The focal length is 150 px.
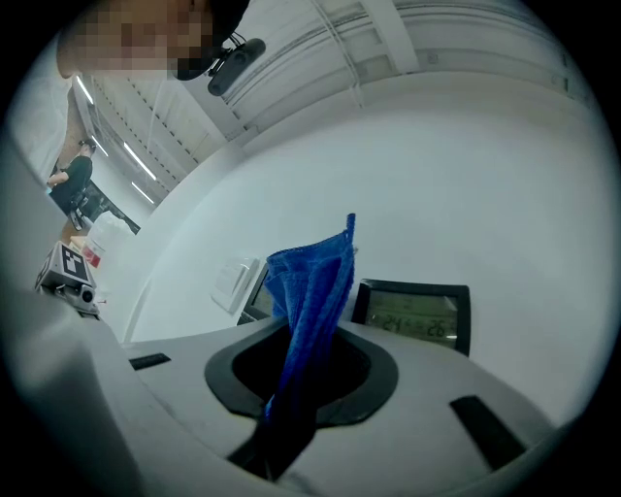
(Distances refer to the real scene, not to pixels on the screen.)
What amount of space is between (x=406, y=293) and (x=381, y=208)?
108 mm

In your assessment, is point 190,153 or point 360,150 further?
point 190,153

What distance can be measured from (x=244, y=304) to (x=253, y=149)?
1.461 m

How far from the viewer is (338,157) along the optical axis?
11.82 inches

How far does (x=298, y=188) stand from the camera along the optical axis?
0.964 ft

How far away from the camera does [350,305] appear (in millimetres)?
118

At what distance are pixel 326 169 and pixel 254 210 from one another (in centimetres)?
19.1

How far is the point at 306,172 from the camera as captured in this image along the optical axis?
0.324 metres

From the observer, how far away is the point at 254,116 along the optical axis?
1.212 meters

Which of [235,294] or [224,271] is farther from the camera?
[224,271]

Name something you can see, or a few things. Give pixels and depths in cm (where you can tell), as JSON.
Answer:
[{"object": "blue cloth", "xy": [312, 301]}, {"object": "control panel", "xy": [415, 315], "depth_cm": 8.6}]

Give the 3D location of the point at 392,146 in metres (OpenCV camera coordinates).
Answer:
(0.162, -0.203, 0.235)

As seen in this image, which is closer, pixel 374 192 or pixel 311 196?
pixel 374 192

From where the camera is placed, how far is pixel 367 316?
0.102 metres

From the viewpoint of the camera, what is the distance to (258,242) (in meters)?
0.250

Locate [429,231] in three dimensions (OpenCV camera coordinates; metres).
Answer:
(0.115, -0.016, 0.120)

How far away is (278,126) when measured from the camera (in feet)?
3.112

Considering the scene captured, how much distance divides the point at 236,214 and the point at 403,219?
39.7cm
